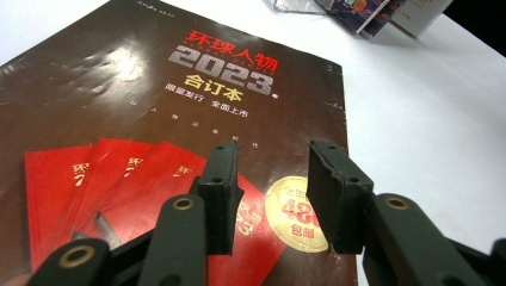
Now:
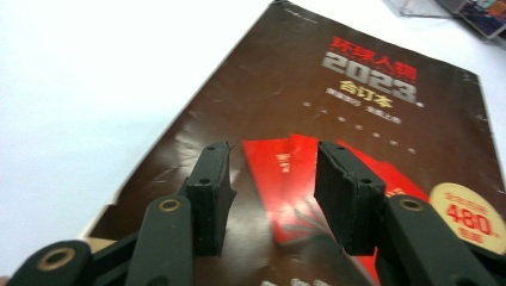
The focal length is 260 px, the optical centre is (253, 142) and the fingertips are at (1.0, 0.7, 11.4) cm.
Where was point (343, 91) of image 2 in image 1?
[186, 86]
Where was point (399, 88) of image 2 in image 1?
[254, 80]
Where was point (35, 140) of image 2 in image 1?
out of view
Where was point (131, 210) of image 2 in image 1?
out of view
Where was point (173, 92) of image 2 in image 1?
out of view
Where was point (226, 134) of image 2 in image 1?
out of view
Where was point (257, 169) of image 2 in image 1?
[35, 186]
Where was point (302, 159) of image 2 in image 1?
[106, 167]
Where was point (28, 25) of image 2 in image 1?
out of view
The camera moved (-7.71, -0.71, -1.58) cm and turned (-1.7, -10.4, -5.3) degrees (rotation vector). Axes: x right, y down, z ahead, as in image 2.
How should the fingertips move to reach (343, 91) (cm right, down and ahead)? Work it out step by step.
In image 1: (186, 86)
Lens distortion: small
With the camera's turn undone = (186, 86) rotated by (1.7, 10.4, 5.3) degrees = (240, 76)
Shift in x = 240 - 343 = -103 px
Pixels from centre = 240 - 253 = -13 px
Depth = (focal length · move right - pixels from centre · move ahead) / shift = (260 · (-7.71) - (-13) · (-1.58)) / (-103) = (-2004.6 - 20.54) / (-103) = -2025.14 / (-103) = 19.7 cm
Right of the camera = (x - centre x) · depth / focal length = (343 - 253) · 19.7 / 260 = 6.8 cm
Down from the camera = (y - centre y) · depth / focal length = (91 - 142) · 19.7 / 260 = -3.9 cm
From the fingertips = (right, down, depth) - fingertips = (6.8, -3.9, 19.7) - (1.0, 0.7, 11.4) = (5.8, -4.6, 8.3) cm
Between the fingers? no
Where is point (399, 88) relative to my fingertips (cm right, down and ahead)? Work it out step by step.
In image 1: (254, 80)
Lens distortion: small
With the camera's turn undone = (254, 80) rotated by (1.7, 10.4, 5.3) degrees = (308, 73)
Shift in x = 308 - 399 = -91 px
Pixels from centre = 308 - 253 = 55 px
Depth = (focal length · move right - pixels from centre · move ahead) / shift = (260 · (-7.71) - 55 · (-1.58)) / (-91) = (-2004.6 - (-86.9)) / (-91) = -1917.7 / (-91) = 21.1 cm
Right of the camera = (x - centre x) · depth / focal length = (399 - 253) · 21.1 / 260 = 11.8 cm
Down from the camera = (y - centre y) · depth / focal length = (88 - 142) · 21.1 / 260 = -4.4 cm
From the fingertips = (right, down, depth) - fingertips = (11.8, -4.4, 21.1) - (1.0, 0.7, 11.4) = (10.8, -5.1, 9.7) cm
Between the fingers? no
